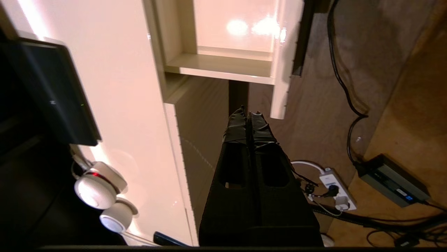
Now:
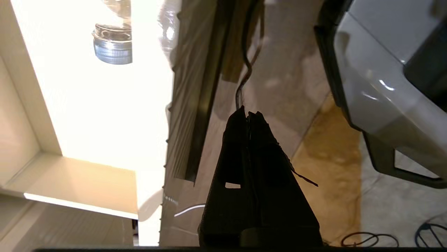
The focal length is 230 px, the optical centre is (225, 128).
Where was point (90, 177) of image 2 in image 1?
[217, 62]
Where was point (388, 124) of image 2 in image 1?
out of view
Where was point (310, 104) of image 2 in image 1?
[415, 14]
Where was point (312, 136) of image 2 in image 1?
[418, 55]
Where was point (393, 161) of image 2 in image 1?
out of view
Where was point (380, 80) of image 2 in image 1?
out of view
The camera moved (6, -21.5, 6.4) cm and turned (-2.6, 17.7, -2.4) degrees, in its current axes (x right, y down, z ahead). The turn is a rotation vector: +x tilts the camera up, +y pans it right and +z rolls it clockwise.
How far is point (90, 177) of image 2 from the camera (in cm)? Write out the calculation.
Match in image 1: (217, 62)
Lens distortion: small
Without the rotation = (217, 62) rotated by (2.6, -17.7, 2.4) degrees = (145, 44)
Disparity in y = 44 - 177 = -133 px
Pixels from centre = 44 - 128 = -84 px
Depth = (focal length · move down - pixels from centre · move ahead) / disparity = (230 · (-21.5) - (-84) · 6.4) / (-133) = (-4945 - (-537.6)) / (-133) = -4407.4 / (-133) = 33.1 cm
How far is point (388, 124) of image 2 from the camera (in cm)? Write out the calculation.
Match in image 1: out of view, so can't triangulate
Estimated depth ≈ 32.4 cm
